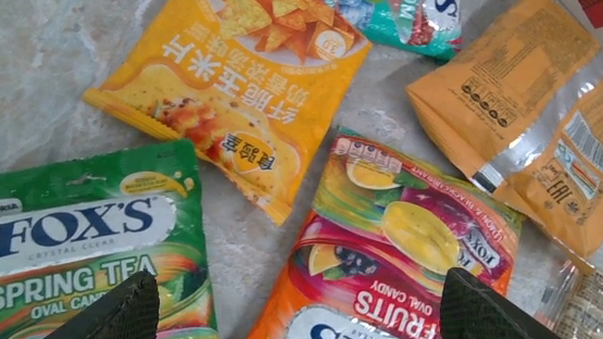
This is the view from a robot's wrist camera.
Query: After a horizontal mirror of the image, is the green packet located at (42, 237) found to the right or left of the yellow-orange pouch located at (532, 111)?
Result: right
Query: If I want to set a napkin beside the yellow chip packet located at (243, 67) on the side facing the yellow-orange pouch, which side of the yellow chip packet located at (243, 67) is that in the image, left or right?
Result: right
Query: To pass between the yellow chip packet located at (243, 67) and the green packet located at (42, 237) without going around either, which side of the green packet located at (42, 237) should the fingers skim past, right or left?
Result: right
